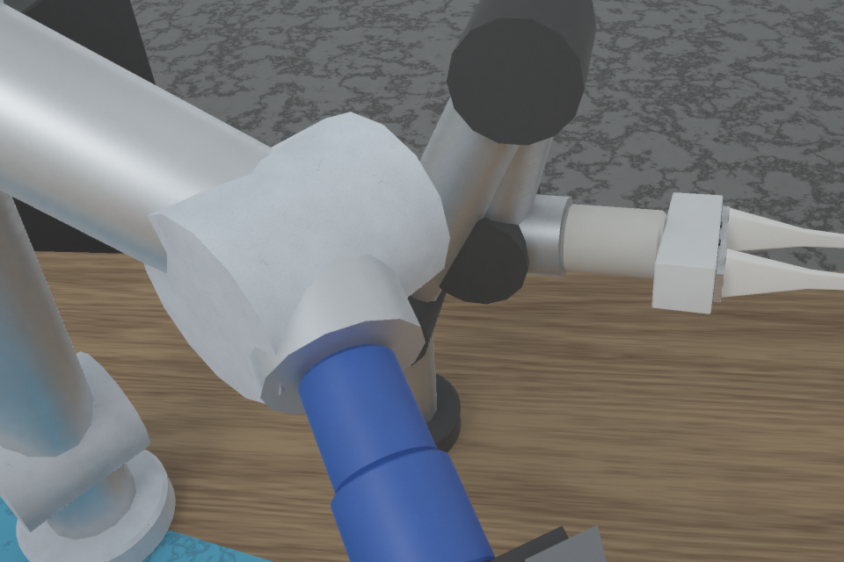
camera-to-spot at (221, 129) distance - 14 in
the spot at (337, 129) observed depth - 15 in
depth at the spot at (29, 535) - 27 in
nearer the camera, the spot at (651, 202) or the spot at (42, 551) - The spot at (42, 551)
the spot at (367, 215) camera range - 14 in
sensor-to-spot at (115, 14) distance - 68 in
